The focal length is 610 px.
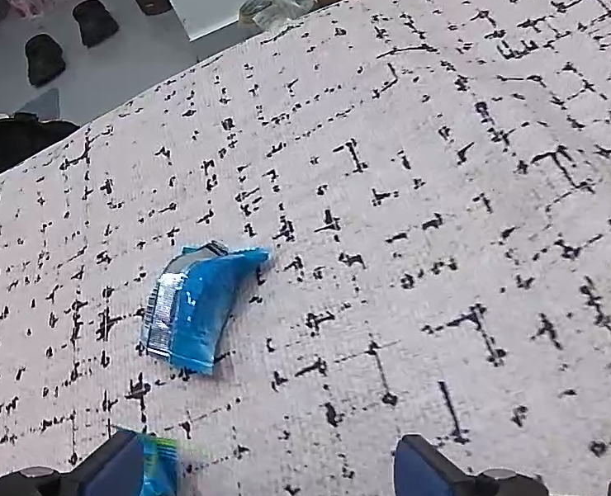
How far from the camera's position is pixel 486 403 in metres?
0.196

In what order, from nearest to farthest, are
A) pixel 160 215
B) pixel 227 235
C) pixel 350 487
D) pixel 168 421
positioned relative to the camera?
pixel 350 487
pixel 168 421
pixel 227 235
pixel 160 215

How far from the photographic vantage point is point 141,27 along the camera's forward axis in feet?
5.410

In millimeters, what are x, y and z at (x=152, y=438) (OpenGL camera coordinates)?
(-57, -71, -218)

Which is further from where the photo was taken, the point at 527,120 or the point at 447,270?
the point at 527,120

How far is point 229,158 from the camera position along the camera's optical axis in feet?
1.082

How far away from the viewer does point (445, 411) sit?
20.0 centimetres

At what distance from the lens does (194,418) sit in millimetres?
238

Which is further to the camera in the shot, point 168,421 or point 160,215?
point 160,215

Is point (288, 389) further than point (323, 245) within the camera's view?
No

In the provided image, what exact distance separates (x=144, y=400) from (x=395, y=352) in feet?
0.361

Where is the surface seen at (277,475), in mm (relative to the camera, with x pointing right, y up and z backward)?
(-9, -80, -207)

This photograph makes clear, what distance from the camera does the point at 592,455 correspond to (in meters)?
0.170

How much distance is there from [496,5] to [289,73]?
12.8cm

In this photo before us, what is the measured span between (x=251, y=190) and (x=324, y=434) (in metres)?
0.137

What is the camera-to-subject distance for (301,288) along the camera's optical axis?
25.3 cm

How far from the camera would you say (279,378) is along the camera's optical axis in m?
0.233

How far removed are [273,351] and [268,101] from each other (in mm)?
162

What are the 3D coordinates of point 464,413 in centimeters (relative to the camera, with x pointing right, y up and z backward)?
(5.4, -5.4, -19.7)

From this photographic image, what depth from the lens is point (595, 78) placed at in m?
0.263

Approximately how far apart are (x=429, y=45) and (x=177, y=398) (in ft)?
0.728

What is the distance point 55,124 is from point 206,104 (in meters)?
0.937

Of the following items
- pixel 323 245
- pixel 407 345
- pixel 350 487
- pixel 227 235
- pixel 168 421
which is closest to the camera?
pixel 350 487
